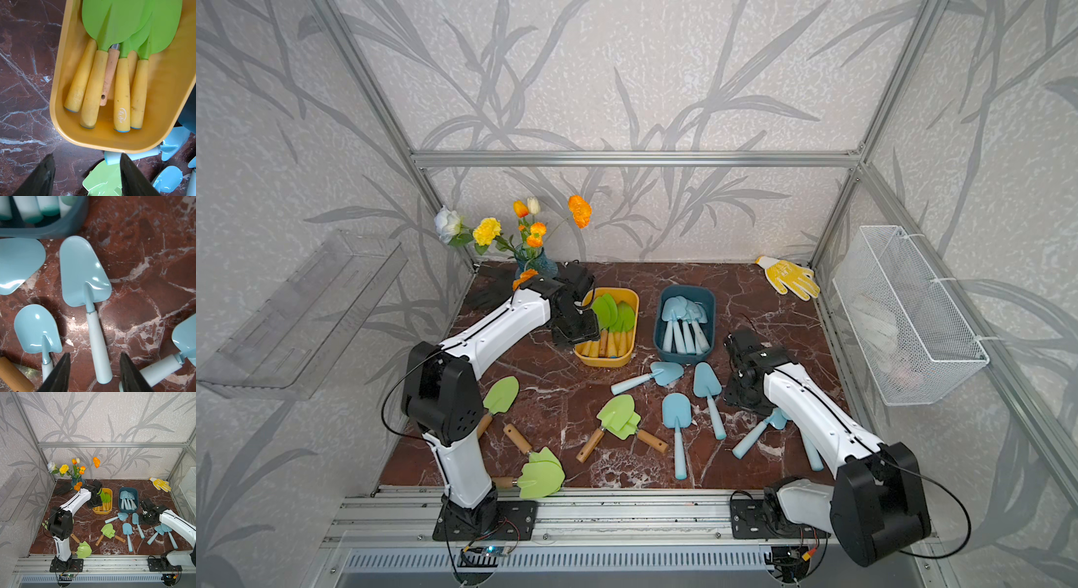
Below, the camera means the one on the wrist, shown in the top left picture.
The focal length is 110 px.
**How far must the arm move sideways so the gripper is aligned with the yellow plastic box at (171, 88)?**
Right by 12.3 cm

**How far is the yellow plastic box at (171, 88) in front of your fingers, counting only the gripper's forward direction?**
Approximately 8.5 cm

